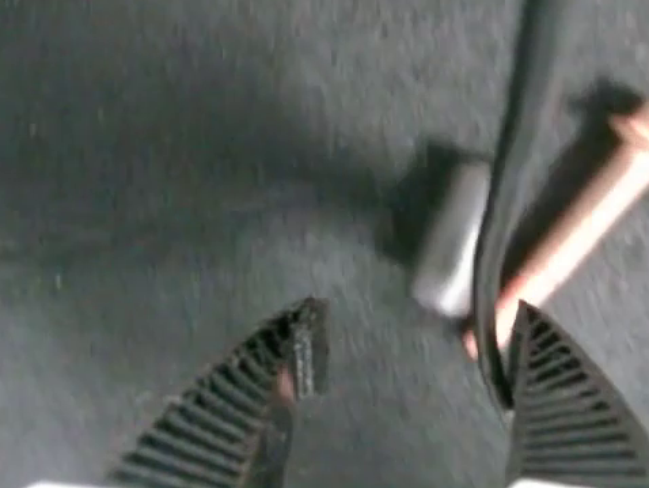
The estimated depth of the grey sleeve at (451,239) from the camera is 15.4 cm.
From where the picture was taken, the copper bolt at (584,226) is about 14.4 cm away.
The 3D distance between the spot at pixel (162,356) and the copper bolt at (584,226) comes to 12.3 cm.
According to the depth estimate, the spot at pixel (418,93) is 14.4 cm from the camera.
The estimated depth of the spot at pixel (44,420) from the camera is 20.2 cm.
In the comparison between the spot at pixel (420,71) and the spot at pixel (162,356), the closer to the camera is the spot at pixel (420,71).
